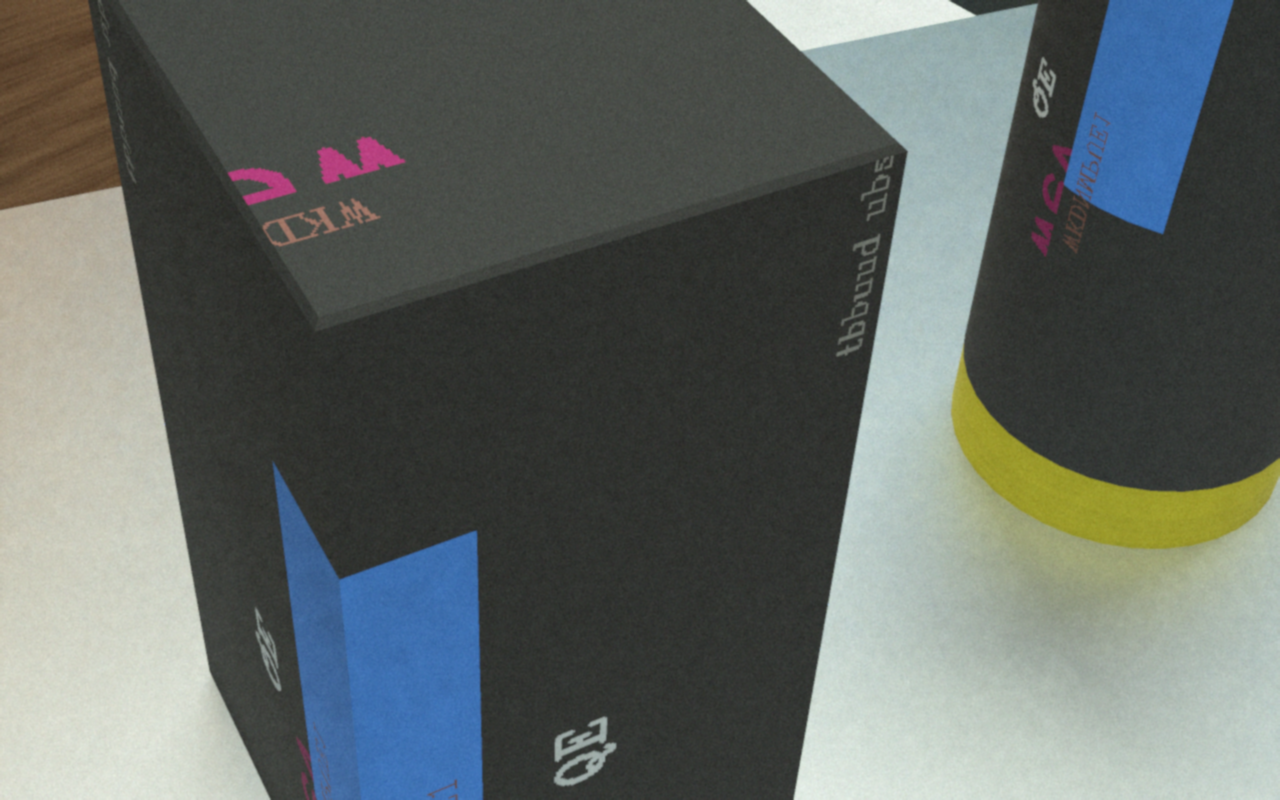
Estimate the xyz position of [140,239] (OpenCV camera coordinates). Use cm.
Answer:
(-6.4, -2.0, 23.6)

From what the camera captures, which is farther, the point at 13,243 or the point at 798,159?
the point at 13,243

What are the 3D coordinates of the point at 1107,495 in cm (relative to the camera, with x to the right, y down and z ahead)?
(8.2, 1.7, 32.7)

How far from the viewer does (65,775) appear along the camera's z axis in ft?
0.949

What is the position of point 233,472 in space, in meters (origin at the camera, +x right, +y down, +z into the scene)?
(-0.050, 0.009, 0.228)

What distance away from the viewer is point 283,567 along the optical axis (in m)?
0.218

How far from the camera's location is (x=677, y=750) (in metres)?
0.247

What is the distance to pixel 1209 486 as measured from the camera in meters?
0.325

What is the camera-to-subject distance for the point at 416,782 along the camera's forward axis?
222 millimetres

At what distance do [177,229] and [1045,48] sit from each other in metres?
0.147

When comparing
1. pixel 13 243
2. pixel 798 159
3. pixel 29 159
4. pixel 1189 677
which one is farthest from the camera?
pixel 29 159

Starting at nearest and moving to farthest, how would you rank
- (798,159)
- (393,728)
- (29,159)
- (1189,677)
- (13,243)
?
1. (798,159)
2. (393,728)
3. (1189,677)
4. (13,243)
5. (29,159)

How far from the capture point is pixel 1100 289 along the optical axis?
301 millimetres

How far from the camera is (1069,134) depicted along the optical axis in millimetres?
292

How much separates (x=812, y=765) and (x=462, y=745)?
0.091m

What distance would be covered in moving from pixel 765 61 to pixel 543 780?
95mm

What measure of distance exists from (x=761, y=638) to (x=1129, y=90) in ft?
0.339

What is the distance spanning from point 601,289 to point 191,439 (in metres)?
0.087

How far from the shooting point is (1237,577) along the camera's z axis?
331 mm

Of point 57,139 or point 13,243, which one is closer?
point 13,243

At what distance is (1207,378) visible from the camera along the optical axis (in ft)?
1.004

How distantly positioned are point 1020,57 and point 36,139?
484mm

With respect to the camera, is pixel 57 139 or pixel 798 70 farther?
pixel 57 139
